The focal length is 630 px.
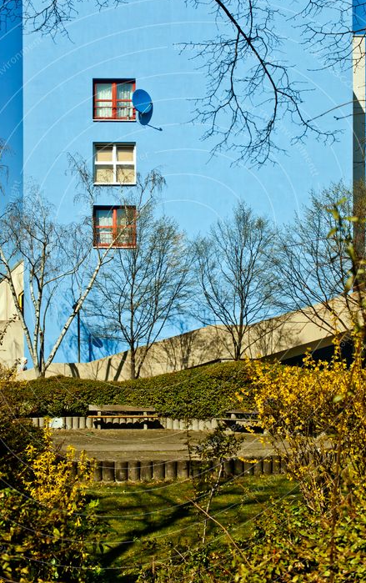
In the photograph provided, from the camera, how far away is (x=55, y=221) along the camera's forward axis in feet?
30.0

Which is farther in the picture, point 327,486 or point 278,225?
point 278,225

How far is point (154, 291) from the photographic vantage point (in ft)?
34.1

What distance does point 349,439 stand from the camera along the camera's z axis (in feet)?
11.5

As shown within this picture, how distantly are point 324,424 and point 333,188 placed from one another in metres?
5.16

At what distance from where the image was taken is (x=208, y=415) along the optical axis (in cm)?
981

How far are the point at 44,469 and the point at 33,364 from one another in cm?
504

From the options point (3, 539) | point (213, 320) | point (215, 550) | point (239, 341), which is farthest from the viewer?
point (213, 320)

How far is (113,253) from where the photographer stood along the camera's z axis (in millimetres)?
9563

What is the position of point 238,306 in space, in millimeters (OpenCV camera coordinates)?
(813, 218, 9198)

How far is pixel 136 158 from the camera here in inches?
332

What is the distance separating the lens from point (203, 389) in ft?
33.2

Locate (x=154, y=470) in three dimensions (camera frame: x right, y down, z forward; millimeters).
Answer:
(-271, 1708, 6051)

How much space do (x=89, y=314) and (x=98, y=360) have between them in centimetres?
78

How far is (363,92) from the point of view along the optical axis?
7.80 meters

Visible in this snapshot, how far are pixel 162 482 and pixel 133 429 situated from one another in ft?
12.4

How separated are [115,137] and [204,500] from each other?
5.30m

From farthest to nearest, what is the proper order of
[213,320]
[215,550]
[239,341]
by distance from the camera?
[213,320] > [239,341] > [215,550]

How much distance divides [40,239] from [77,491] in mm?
6311

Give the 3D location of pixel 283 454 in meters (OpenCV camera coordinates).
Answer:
(0.60, 0.98, 3.83)

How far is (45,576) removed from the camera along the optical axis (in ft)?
8.08

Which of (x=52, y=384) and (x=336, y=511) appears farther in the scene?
(x=52, y=384)

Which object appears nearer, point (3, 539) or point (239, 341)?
point (3, 539)
